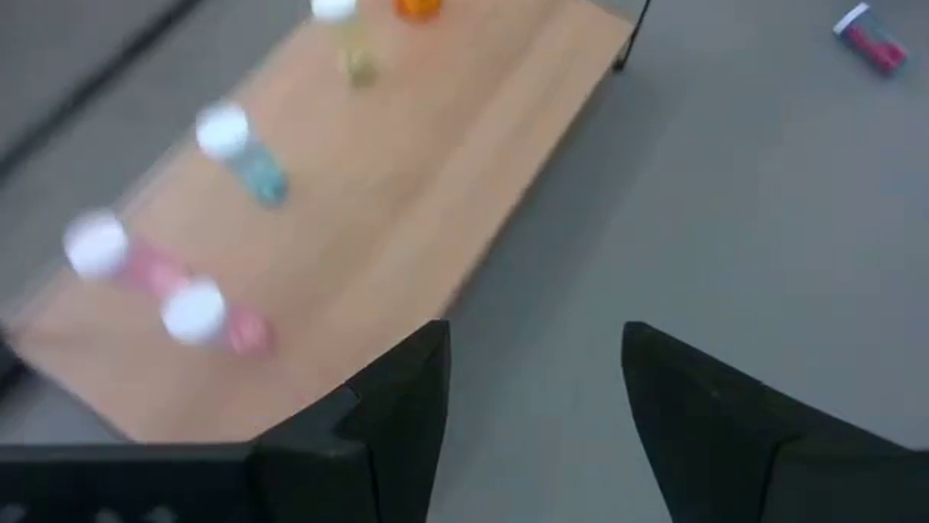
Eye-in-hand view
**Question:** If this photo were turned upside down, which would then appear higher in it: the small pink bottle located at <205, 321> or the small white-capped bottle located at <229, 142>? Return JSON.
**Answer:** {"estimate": "the small pink bottle"}

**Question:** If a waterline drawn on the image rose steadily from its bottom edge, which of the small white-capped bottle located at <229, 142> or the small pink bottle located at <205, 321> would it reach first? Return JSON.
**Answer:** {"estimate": "the small pink bottle"}

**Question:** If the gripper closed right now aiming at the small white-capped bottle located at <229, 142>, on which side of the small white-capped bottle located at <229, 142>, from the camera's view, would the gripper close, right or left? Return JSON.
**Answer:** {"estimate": "right"}

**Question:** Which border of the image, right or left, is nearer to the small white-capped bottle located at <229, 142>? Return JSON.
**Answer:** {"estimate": "left"}

